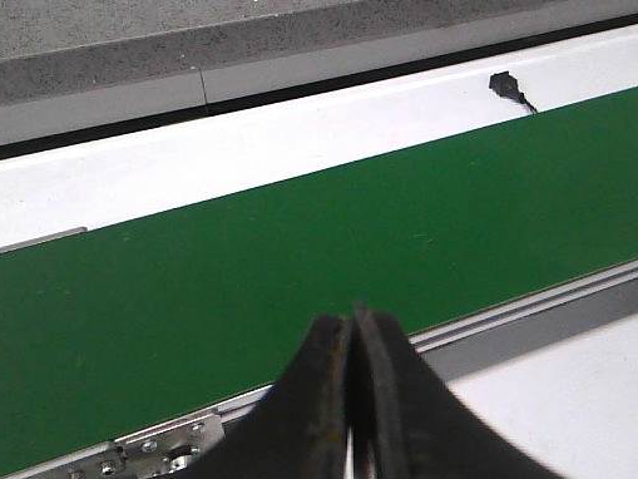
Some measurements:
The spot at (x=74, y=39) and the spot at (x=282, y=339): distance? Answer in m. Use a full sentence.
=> The straight-line distance between the spot at (x=74, y=39) and the spot at (x=282, y=339) is 0.329 m.
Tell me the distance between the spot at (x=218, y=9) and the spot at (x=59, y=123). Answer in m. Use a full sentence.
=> The estimated distance from the spot at (x=59, y=123) to the spot at (x=218, y=9) is 0.175 m.
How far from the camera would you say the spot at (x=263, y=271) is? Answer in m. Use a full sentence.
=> The distance between the lens and the spot at (x=263, y=271) is 0.381 m.
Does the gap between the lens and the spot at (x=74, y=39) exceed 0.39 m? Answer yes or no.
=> yes
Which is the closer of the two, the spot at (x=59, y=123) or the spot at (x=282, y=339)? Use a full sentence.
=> Of the spot at (x=59, y=123) and the spot at (x=282, y=339), nearest the camera position is the spot at (x=282, y=339).
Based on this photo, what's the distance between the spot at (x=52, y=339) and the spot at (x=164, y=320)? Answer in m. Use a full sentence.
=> The distance of the spot at (x=52, y=339) from the spot at (x=164, y=320) is about 0.062 m.
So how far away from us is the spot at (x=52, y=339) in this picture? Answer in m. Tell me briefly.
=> The spot at (x=52, y=339) sits 0.357 m from the camera.
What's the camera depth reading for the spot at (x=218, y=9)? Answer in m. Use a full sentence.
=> The range from the camera to the spot at (x=218, y=9) is 0.539 m.
